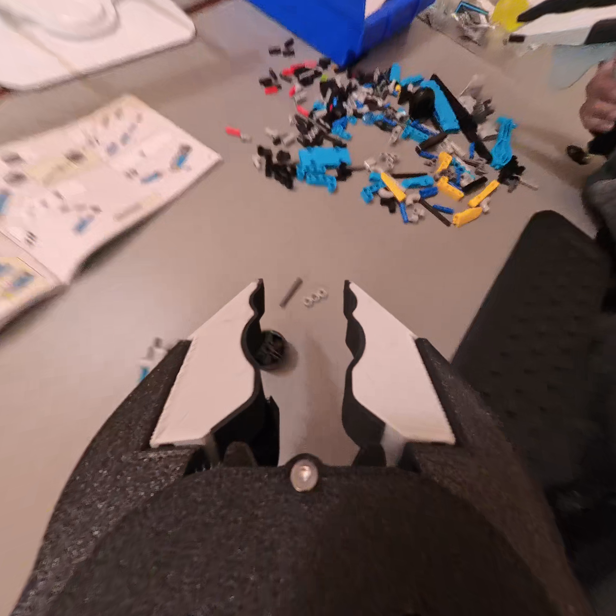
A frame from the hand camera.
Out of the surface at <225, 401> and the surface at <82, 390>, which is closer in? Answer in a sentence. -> The surface at <225, 401> is closest.
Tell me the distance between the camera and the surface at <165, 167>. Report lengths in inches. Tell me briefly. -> Roughly 10.1 inches.
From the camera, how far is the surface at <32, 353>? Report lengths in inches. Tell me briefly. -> 7.5 inches.
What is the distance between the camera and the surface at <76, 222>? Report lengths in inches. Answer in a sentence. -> It's 8.4 inches away.
